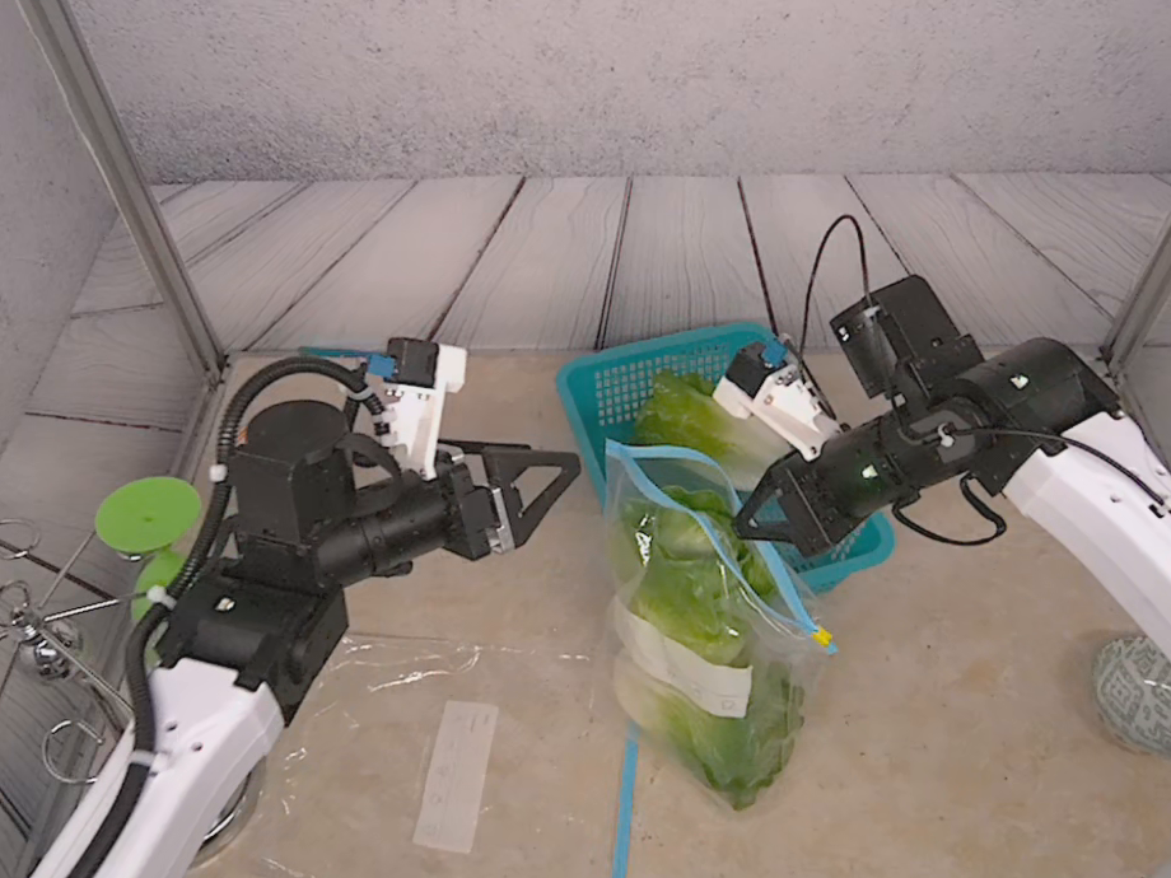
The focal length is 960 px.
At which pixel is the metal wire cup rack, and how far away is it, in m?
(35, 620), 0.648 m
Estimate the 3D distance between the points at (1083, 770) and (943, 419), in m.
0.548
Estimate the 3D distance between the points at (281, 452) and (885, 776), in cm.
64.0
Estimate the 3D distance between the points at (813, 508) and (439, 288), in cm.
69.6
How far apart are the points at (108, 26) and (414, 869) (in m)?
0.849
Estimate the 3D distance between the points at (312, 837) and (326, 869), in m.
0.034
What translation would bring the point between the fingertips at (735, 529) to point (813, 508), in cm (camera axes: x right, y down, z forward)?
4.0, -2.5, -9.6
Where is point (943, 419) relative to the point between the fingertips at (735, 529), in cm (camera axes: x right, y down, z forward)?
9.1, -8.3, -20.0
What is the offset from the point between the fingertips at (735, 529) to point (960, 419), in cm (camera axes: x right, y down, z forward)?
9.6, -8.3, -21.1
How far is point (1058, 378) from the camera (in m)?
0.531
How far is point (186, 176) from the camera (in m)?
1.076
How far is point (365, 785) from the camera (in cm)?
87.9
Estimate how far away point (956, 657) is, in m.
0.961
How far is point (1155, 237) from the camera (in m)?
1.137
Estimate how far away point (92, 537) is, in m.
0.719
